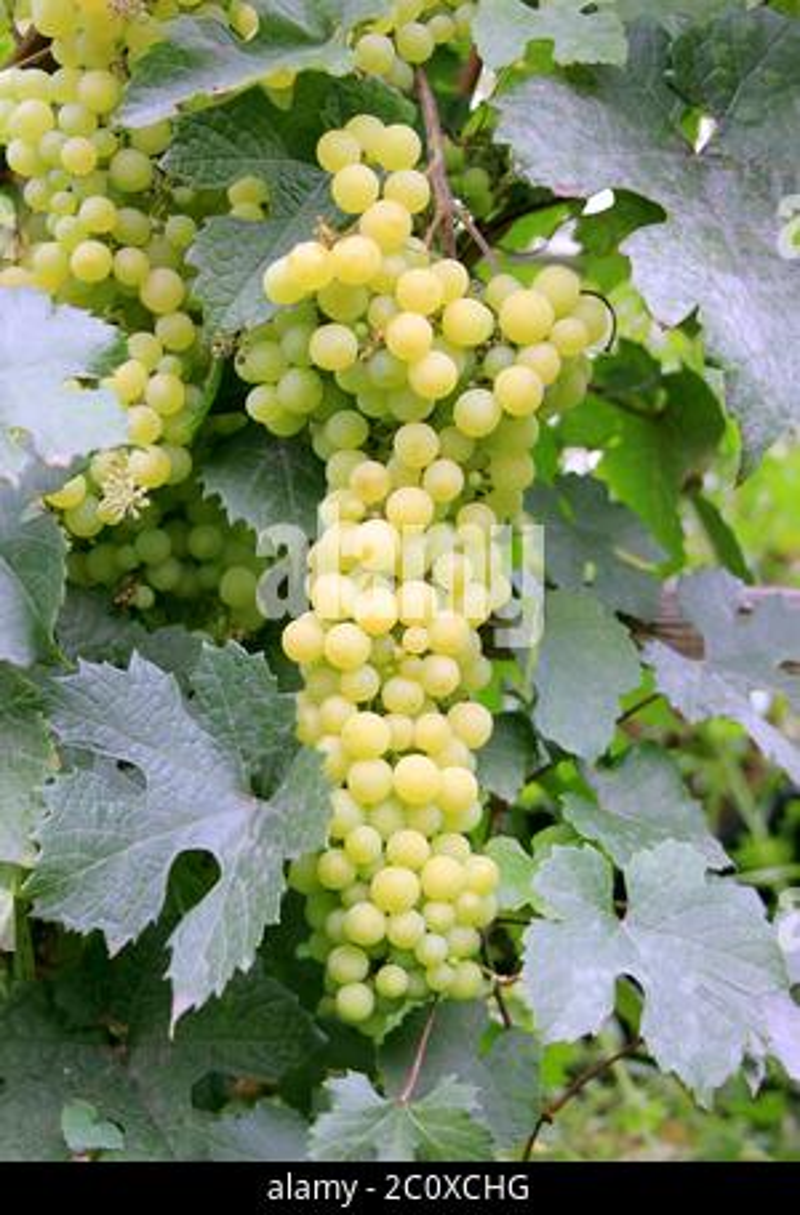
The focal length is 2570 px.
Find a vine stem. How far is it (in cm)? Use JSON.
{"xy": [438, 166], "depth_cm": 87.5}
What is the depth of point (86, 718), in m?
0.856
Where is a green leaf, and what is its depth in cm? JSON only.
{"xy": [166, 824], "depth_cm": 84.7}
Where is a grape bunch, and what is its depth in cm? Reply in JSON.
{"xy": [406, 555], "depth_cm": 84.1}
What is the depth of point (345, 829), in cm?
82.7
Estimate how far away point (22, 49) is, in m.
0.921
